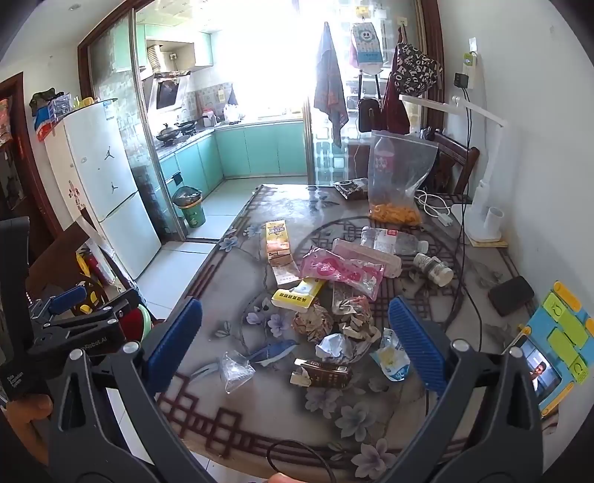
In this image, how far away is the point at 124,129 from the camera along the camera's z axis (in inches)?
54.77

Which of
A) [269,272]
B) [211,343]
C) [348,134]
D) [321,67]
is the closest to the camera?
[211,343]

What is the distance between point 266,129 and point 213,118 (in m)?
0.95

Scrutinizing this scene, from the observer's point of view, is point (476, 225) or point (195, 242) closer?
point (476, 225)

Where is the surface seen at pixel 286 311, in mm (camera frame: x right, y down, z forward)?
(-18, 157, 437)

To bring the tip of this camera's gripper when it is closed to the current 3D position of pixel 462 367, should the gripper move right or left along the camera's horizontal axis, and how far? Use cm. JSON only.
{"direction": "right", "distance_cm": 5.6}

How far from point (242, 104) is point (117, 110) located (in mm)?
1927

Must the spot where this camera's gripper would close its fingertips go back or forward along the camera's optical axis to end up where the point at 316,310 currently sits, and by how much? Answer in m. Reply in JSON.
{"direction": "forward", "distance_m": 0.239}

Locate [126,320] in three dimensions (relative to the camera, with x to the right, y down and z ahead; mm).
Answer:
(-559, 289, 563)

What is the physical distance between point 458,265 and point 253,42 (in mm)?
3387

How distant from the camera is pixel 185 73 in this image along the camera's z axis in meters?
2.12

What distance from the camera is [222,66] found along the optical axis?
8.381 feet

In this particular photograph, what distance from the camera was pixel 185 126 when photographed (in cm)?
230.7

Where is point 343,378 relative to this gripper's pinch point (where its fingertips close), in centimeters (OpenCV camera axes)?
(6.9, 17.4, 15.0)

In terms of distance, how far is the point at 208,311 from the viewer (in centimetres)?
44.6

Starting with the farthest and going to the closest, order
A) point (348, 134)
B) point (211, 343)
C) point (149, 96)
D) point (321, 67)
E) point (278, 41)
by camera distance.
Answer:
1. point (278, 41)
2. point (149, 96)
3. point (348, 134)
4. point (321, 67)
5. point (211, 343)

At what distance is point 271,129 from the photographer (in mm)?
2583

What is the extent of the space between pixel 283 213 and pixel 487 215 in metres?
0.68

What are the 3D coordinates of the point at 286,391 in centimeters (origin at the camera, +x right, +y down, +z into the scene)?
(-1.4, 25.5, 30.2)

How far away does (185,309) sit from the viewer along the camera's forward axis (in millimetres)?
96

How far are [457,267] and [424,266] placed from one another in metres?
0.13

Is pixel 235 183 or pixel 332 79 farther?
pixel 235 183

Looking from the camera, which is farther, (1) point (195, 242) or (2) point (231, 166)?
(2) point (231, 166)

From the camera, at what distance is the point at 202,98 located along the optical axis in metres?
2.89

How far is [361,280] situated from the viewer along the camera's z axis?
393 millimetres

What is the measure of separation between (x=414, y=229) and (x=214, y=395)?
2.115 feet

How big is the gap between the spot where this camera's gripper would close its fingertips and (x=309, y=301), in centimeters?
26.3
